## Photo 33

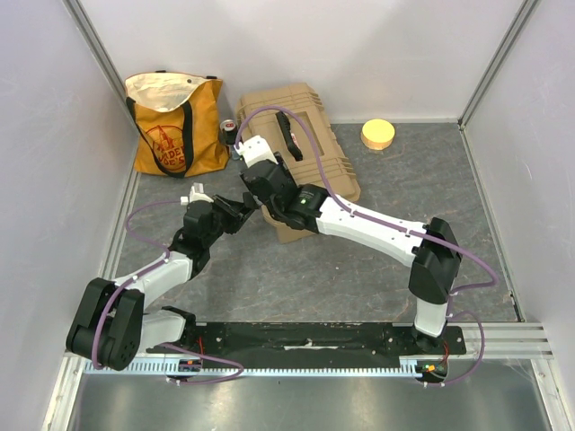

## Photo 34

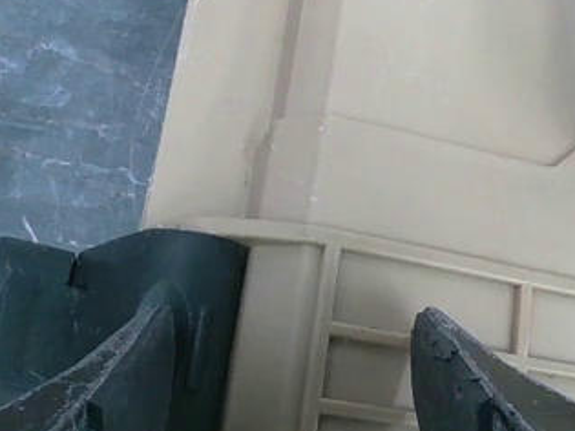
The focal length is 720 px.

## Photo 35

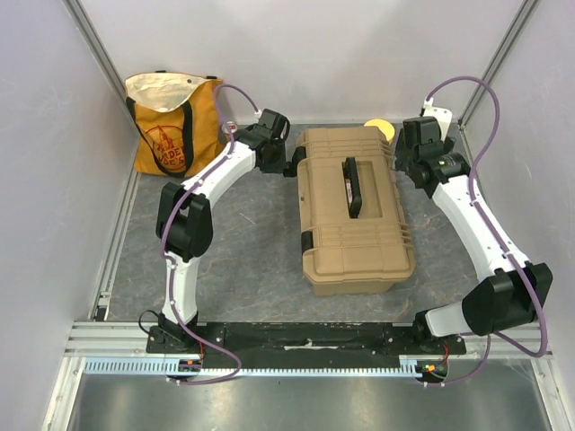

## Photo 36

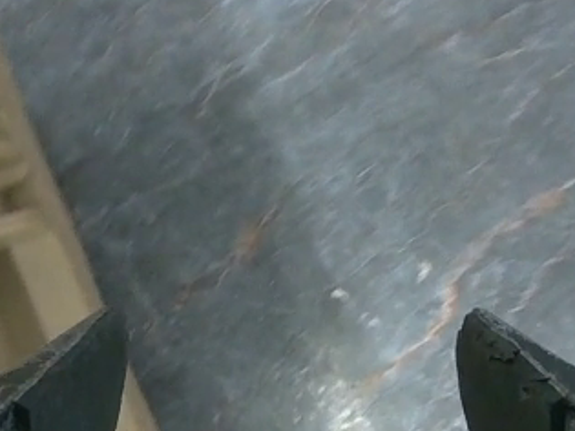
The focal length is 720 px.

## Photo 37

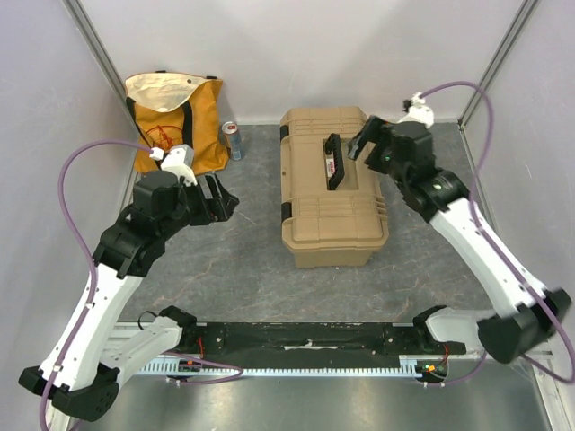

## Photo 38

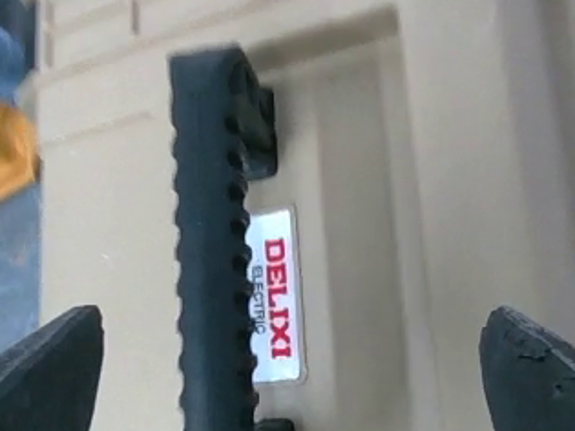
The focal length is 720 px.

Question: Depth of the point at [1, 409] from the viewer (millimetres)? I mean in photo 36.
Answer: 92

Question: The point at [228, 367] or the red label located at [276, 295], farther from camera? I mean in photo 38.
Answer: red label located at [276, 295]

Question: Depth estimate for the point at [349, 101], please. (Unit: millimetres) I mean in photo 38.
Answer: 239

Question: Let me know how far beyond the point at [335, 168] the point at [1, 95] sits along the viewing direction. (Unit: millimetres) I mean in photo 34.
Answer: 212

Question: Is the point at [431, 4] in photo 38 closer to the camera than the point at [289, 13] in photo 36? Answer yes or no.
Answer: Yes.

